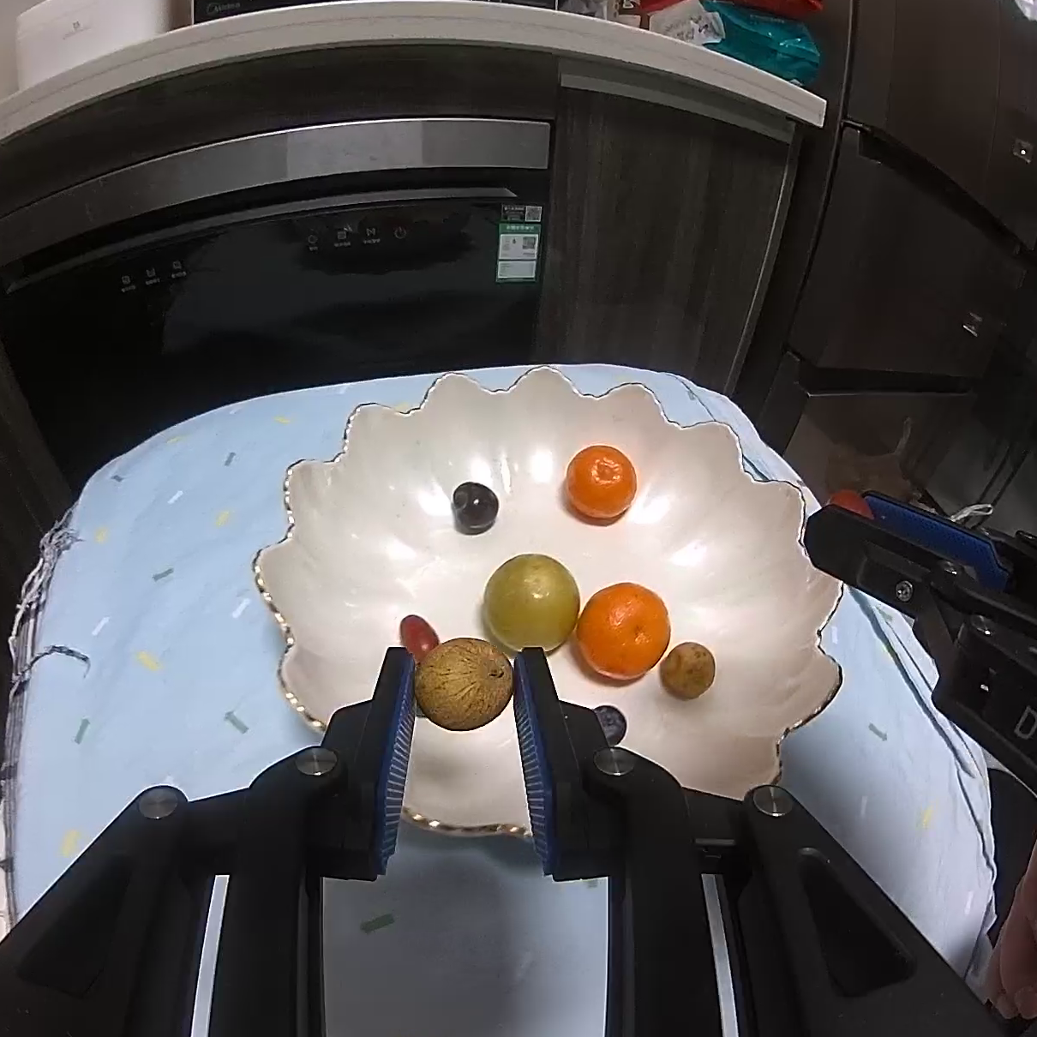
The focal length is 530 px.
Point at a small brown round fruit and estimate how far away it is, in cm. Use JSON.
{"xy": [462, 682], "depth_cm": 10.9}
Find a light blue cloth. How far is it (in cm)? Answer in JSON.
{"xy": [462, 953], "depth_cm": 16.5}
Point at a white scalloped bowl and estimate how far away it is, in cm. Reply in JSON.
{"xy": [372, 551], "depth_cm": 28.8}
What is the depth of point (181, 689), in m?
0.240
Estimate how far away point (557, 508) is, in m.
0.330
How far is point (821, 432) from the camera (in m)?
0.618
